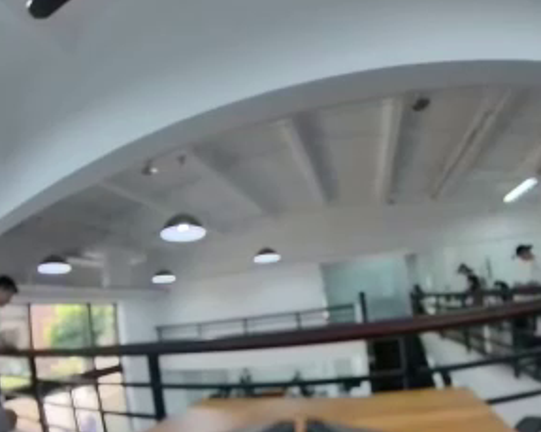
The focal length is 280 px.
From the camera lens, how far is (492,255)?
483.6 centimetres

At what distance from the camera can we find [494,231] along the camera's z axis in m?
4.974

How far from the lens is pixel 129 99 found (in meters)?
1.798

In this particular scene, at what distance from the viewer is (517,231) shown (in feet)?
15.605

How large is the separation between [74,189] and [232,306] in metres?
5.183

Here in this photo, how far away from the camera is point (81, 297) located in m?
5.851

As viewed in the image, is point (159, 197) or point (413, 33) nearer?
point (413, 33)

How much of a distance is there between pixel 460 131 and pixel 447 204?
85.31 inches

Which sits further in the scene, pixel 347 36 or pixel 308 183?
pixel 308 183

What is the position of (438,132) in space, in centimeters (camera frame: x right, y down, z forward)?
(257.5, -140.7, 407.8)

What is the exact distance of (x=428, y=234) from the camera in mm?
5536

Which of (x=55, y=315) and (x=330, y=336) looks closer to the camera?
(x=330, y=336)

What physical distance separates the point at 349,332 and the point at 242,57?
152.4cm

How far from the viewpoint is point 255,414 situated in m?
0.757

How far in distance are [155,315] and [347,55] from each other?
7401mm

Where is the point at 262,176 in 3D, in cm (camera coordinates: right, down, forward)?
(-14.4, -75.2, 547.9)

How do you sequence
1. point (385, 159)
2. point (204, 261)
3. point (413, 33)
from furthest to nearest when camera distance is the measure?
point (204, 261) → point (385, 159) → point (413, 33)

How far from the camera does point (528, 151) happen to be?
12.963ft

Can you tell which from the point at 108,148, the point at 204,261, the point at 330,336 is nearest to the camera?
the point at 330,336

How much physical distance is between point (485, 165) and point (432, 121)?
5.981 feet

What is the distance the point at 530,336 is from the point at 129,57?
160.73 inches

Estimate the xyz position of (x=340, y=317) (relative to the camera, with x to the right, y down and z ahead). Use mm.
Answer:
(1547, 2234, 5869)

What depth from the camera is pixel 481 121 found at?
347.8 centimetres
